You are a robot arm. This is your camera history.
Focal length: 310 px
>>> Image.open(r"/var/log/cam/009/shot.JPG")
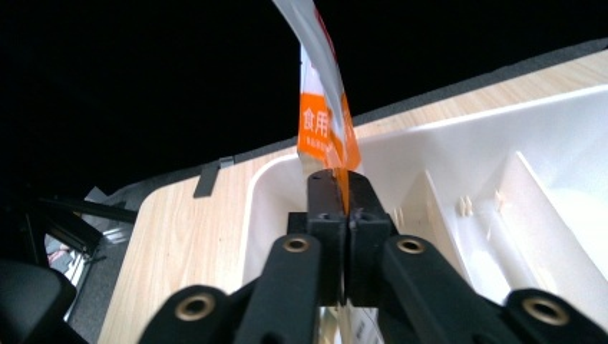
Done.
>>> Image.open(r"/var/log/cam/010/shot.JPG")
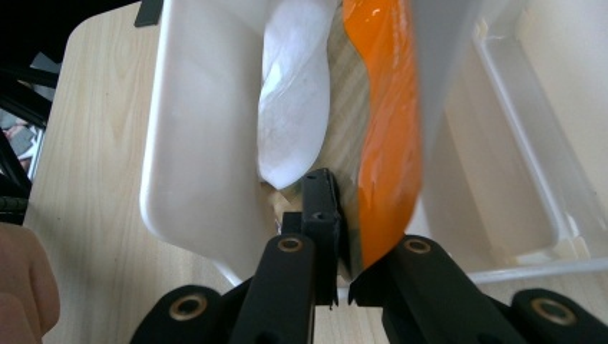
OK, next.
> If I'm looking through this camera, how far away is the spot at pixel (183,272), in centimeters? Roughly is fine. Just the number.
18
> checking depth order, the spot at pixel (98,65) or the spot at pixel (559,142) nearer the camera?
spot at pixel (559,142)
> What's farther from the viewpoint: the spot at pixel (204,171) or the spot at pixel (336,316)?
spot at pixel (336,316)
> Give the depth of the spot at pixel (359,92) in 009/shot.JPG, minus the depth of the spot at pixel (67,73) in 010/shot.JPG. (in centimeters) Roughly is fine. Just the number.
81
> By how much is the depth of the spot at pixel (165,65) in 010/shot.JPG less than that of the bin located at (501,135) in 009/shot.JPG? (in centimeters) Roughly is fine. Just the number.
10
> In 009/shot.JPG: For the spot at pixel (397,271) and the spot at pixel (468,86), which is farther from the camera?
spot at pixel (468,86)
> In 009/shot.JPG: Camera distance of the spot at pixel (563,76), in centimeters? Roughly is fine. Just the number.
31
